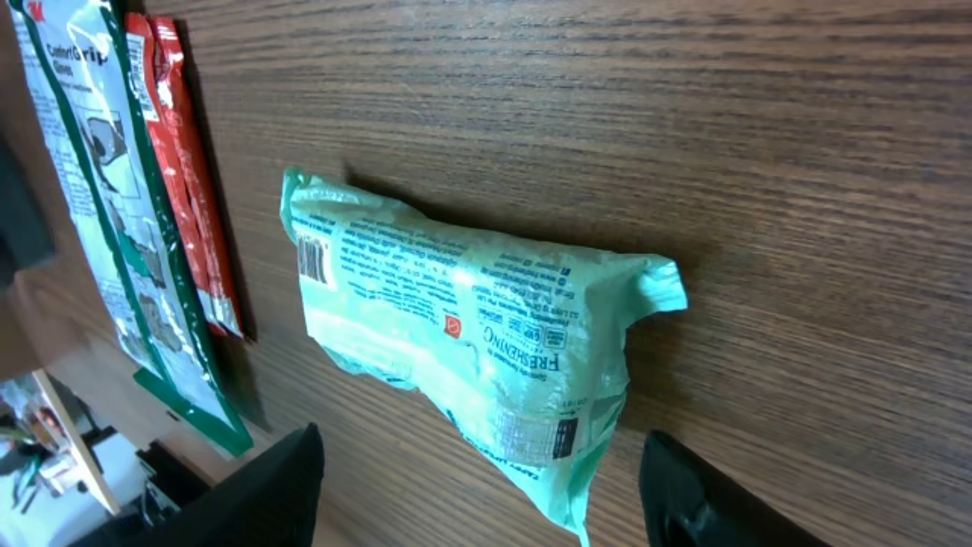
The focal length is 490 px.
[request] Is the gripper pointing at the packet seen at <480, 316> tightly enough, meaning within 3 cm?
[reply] Yep.
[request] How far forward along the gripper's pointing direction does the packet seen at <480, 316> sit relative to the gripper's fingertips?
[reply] 2.4 cm.
